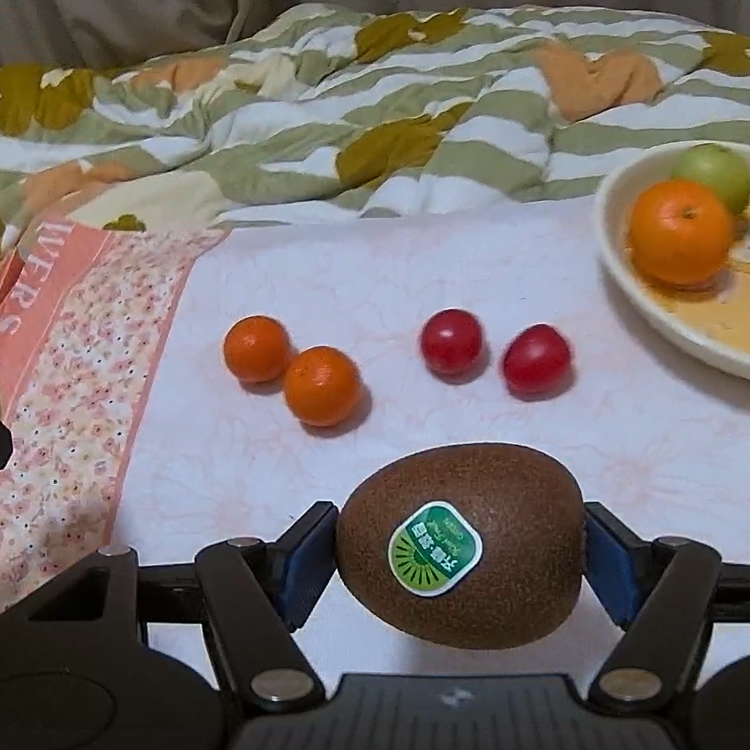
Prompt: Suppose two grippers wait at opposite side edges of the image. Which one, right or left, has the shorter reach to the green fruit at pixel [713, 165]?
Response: right

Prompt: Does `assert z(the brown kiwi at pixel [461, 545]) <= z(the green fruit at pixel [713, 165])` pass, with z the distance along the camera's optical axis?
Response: yes

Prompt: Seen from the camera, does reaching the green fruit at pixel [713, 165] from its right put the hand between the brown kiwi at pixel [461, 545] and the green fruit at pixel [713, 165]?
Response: no

